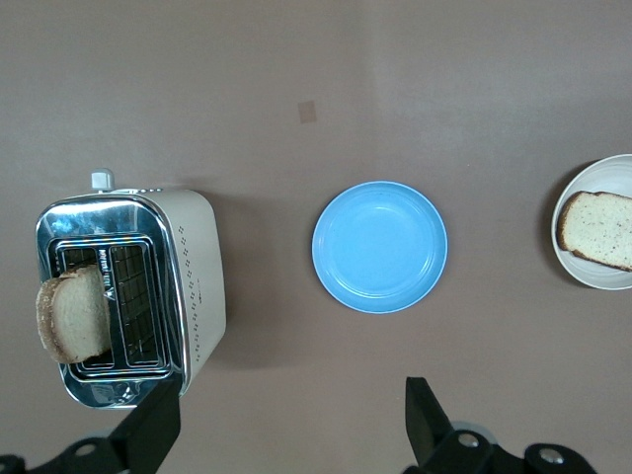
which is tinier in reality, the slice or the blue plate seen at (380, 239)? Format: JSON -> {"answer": "slice"}
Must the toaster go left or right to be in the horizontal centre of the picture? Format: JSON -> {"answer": "right"}
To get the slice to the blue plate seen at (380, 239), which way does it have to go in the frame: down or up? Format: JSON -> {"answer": "up"}
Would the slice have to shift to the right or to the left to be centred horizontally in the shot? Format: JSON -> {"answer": "right"}
